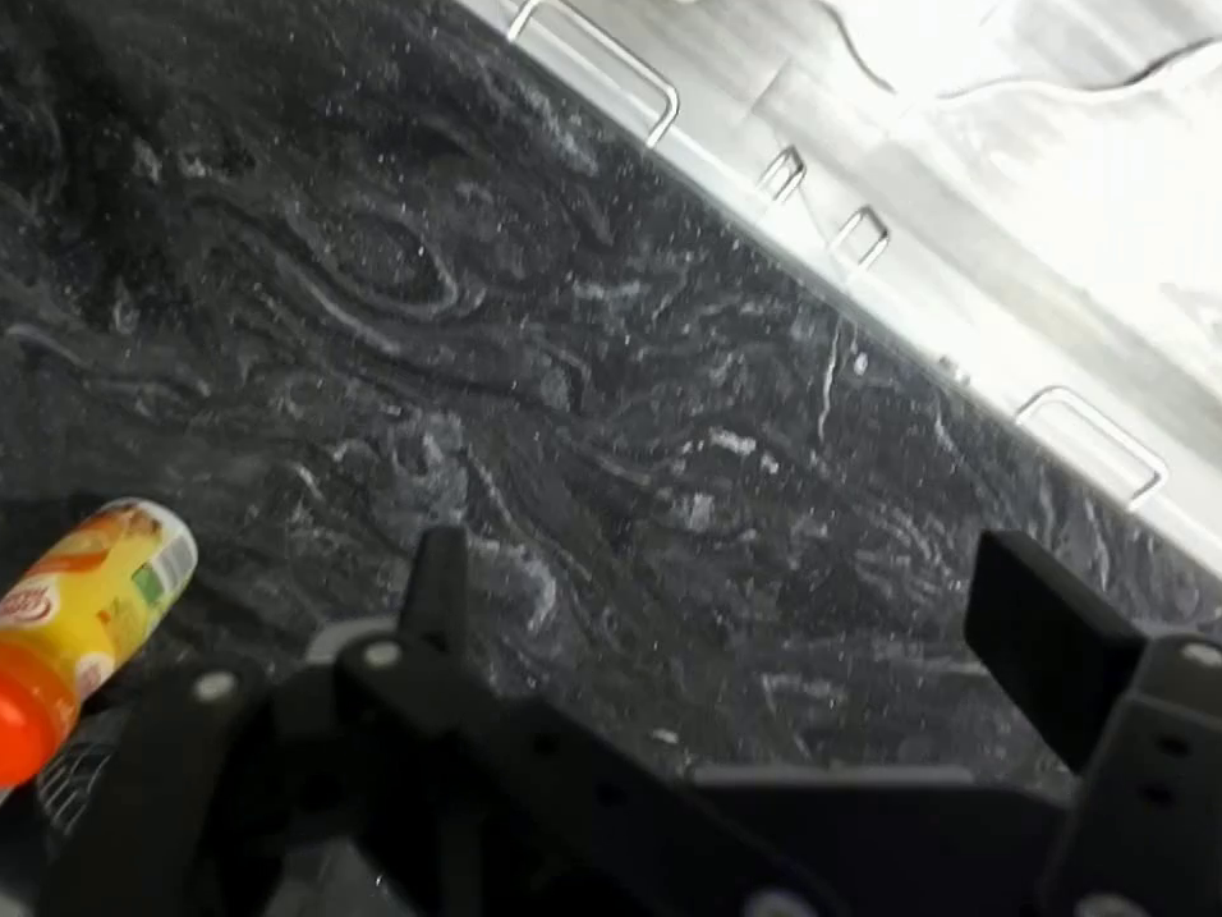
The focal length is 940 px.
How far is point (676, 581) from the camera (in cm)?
51.0
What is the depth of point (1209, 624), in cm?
48.3
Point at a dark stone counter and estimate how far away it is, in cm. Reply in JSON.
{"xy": [350, 316], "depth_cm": 47.0}
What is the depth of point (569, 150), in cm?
42.4
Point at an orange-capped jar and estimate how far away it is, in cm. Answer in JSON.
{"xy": [58, 636], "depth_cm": 44.4}
